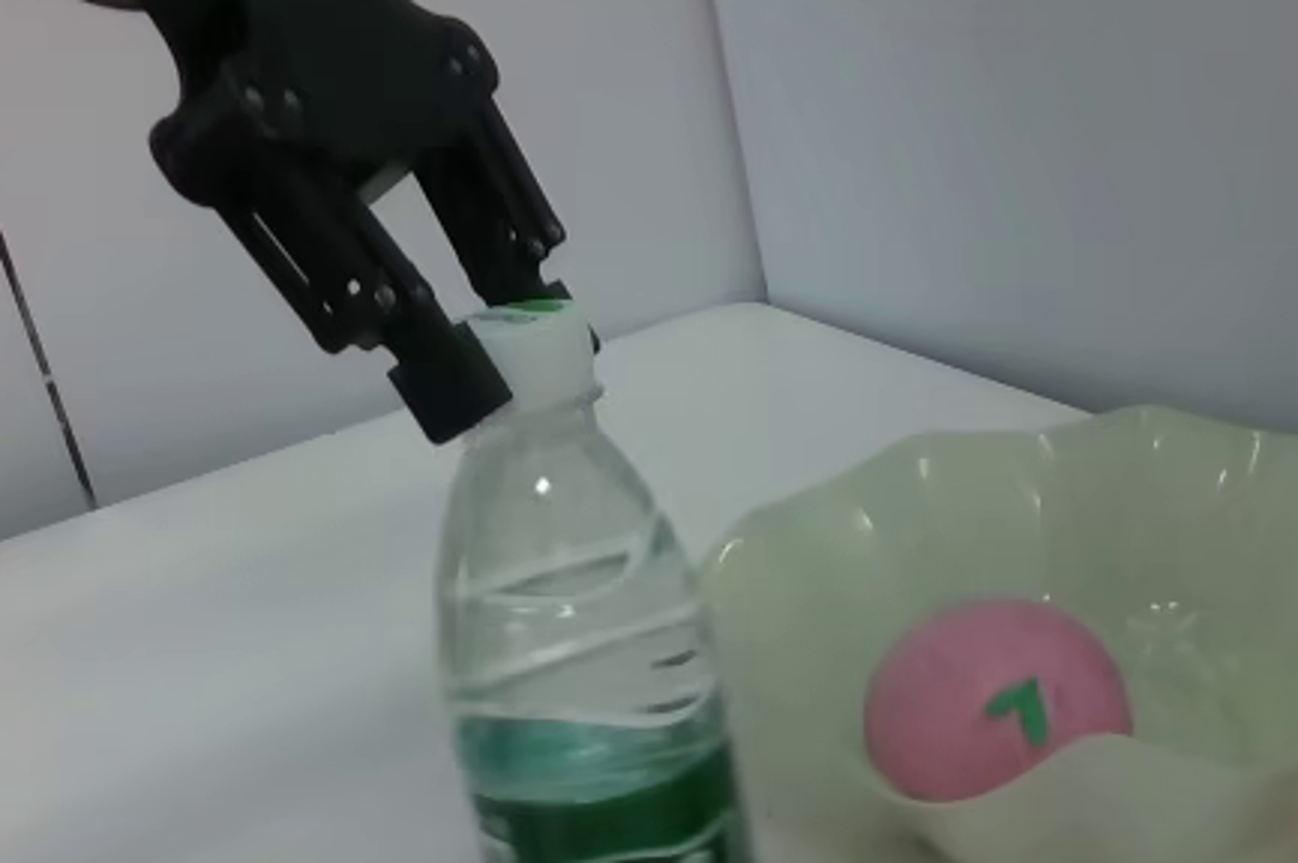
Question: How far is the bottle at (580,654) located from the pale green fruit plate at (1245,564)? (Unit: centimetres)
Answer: ~27.3cm.

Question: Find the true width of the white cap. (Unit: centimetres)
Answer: ~2.0cm.

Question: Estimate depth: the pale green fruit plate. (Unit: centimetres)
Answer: ~54.5cm.

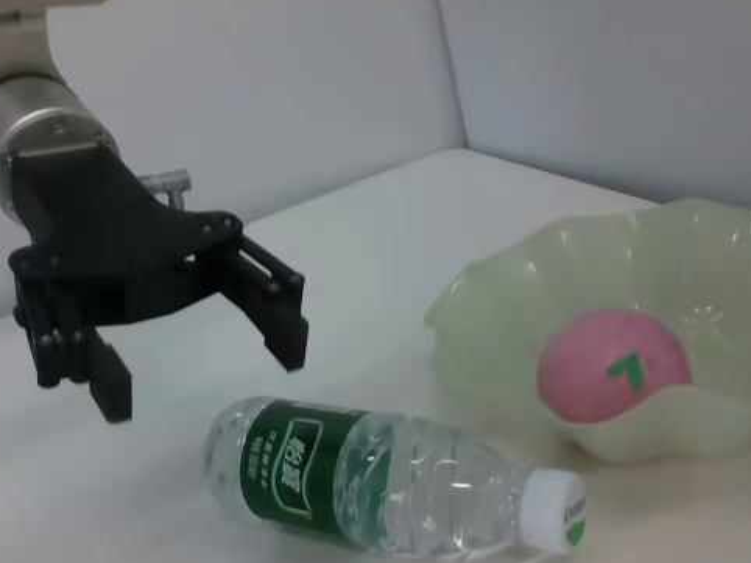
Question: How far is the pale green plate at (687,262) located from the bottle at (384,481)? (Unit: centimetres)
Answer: ~25.0cm.

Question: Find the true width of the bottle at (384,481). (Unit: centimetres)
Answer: ~5.9cm.

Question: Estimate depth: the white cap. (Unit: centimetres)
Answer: ~37.1cm.

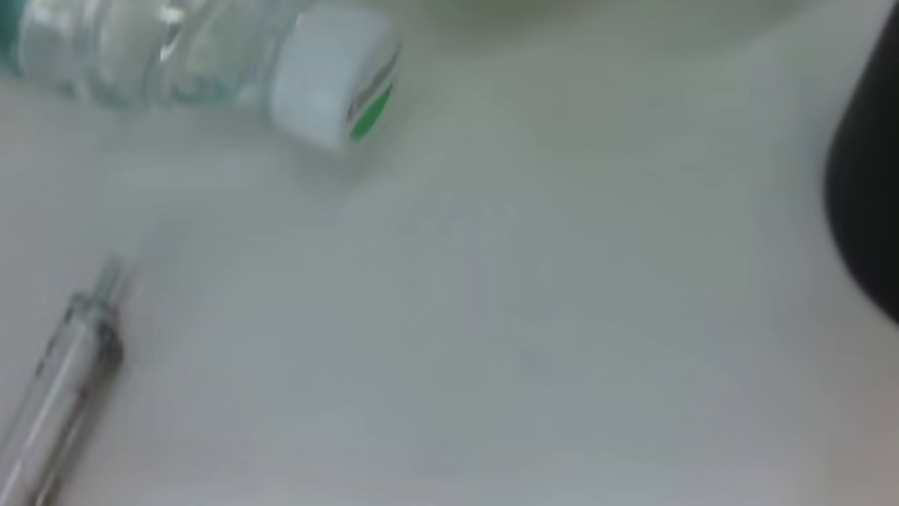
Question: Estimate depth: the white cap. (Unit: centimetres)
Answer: ~28.3cm.

